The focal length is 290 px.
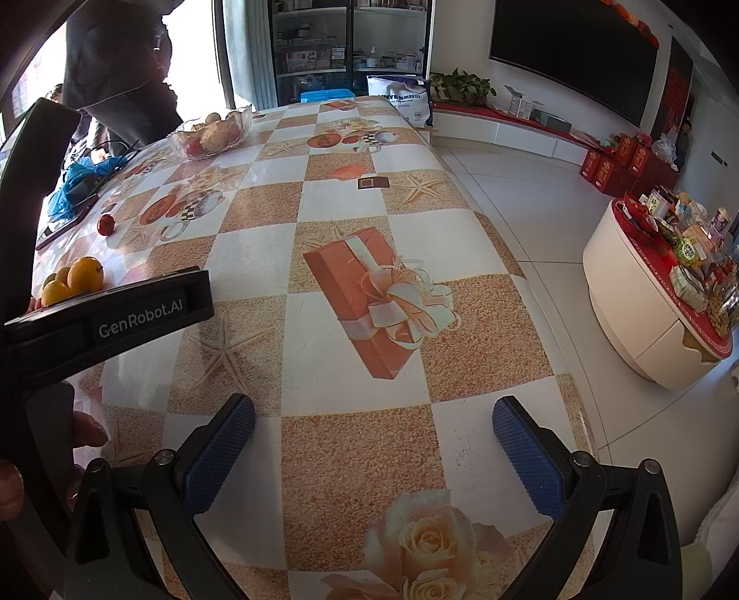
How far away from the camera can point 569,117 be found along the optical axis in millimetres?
1510

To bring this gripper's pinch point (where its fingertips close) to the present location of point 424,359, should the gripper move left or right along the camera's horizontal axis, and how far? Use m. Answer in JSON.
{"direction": "right", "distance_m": 0.022}

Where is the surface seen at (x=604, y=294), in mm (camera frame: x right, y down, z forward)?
(822, -76, 763)

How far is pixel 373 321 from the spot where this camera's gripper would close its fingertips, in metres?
0.034

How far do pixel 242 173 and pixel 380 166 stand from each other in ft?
0.455

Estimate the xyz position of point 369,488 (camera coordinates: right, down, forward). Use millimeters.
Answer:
(-1, 64, 93)

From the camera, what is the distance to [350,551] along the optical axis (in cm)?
7.7

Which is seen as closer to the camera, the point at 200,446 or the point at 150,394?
the point at 200,446

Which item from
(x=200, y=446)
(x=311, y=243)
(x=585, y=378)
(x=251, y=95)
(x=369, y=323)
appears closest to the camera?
(x=200, y=446)

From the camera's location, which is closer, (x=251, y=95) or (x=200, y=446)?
(x=200, y=446)

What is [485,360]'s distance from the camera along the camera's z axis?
122 millimetres

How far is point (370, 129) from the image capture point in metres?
0.297

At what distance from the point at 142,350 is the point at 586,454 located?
20.8 centimetres

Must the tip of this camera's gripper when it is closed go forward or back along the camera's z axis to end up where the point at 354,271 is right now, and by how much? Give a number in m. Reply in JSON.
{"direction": "forward", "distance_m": 0.027}

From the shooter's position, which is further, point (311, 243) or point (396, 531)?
point (311, 243)

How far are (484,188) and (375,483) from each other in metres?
1.493

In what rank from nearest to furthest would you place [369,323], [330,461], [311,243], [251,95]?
[330,461] < [369,323] < [311,243] < [251,95]

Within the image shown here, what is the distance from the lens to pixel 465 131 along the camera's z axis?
1.522 metres

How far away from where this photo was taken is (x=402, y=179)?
0.216 metres

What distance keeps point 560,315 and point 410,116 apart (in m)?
1.256

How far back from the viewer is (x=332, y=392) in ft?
0.381

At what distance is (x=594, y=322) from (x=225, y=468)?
112.4cm

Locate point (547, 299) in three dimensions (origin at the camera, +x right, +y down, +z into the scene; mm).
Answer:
(608, -55, 860)

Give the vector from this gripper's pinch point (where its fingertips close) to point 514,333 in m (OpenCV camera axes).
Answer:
(0.070, -0.028, 0.000)

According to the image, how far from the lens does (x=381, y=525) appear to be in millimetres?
84

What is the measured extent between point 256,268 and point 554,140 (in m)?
2.358

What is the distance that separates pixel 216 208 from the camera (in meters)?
0.203
